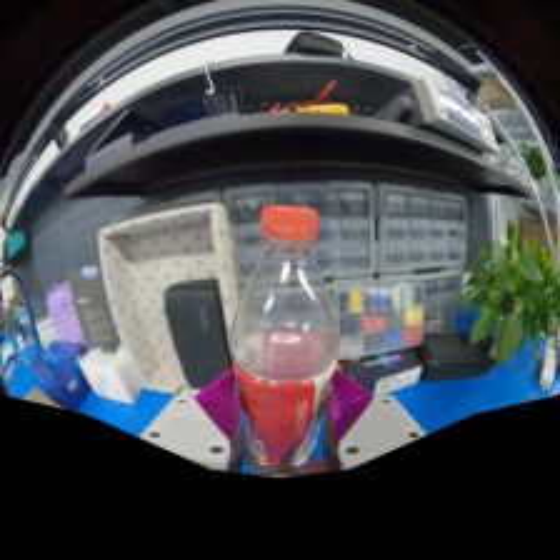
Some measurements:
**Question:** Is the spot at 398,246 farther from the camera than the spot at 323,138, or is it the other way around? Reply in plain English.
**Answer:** The spot at 398,246, it's more distant.

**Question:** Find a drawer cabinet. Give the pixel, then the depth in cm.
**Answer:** 401,233, 38.7 centimetres

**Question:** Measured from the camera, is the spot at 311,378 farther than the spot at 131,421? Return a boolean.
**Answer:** false

